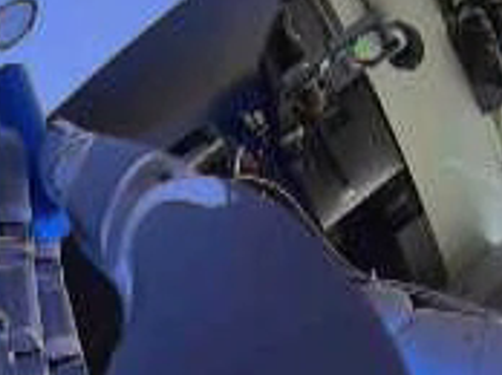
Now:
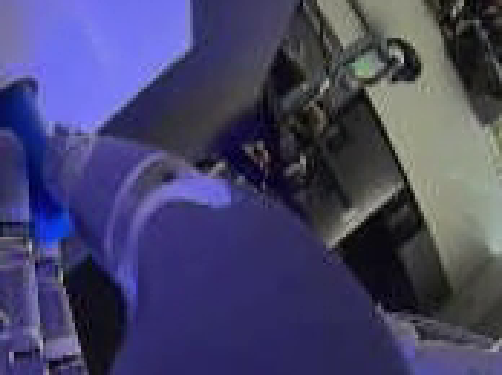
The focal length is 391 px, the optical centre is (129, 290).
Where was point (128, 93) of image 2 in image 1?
[126, 35]
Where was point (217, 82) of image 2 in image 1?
[215, 39]
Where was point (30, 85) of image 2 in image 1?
[32, 6]
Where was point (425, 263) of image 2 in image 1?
[422, 249]
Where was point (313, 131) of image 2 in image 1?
[312, 110]
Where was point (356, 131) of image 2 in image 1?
[355, 111]
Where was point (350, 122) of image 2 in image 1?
[350, 103]
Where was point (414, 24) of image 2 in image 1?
[416, 8]
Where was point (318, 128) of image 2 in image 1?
[318, 108]
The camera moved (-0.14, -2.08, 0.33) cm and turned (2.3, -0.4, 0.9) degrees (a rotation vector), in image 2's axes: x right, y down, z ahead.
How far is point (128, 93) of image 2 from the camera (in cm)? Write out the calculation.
Match in image 1: (126, 35)
Lens distortion: too large to triangulate
Depth by eye ≈ 20.9 cm
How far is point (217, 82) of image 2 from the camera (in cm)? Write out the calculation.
Match in image 1: (215, 39)
Lens distortion: too large to triangulate
Depth by eye ≈ 31.2 cm
